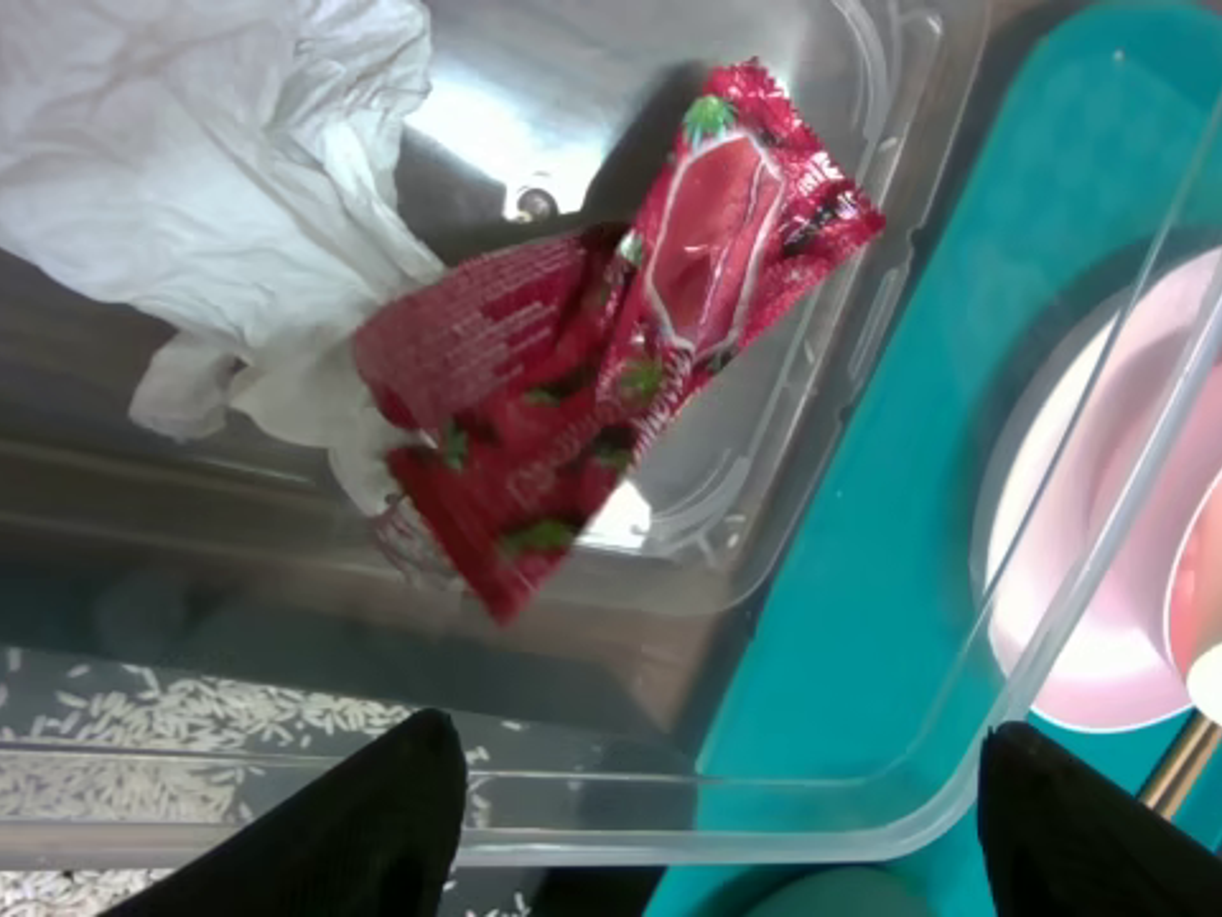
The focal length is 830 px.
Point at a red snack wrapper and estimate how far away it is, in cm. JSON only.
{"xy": [538, 360], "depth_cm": 16.2}
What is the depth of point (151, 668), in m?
0.197
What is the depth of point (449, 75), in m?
0.177
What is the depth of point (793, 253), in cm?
19.1
